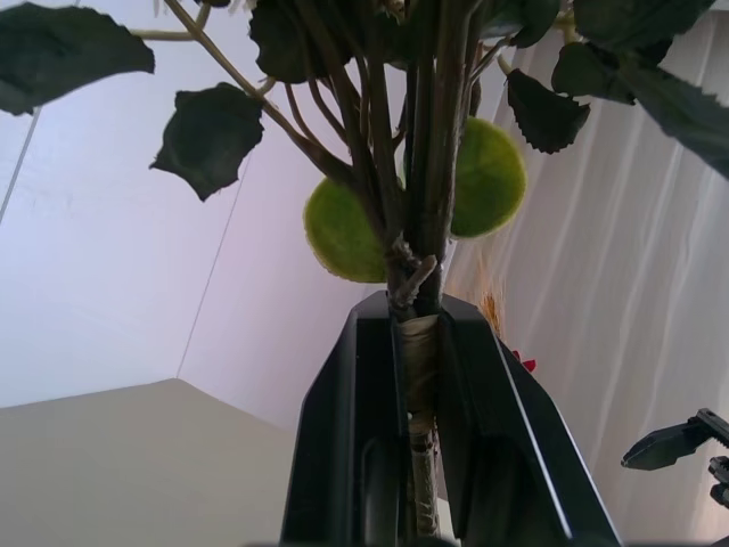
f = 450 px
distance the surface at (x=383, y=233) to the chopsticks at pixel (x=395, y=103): can't see any chopsticks
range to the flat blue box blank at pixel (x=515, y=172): flat blue box blank not found
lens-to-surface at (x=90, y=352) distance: 68 centimetres
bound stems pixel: (x=418, y=343)
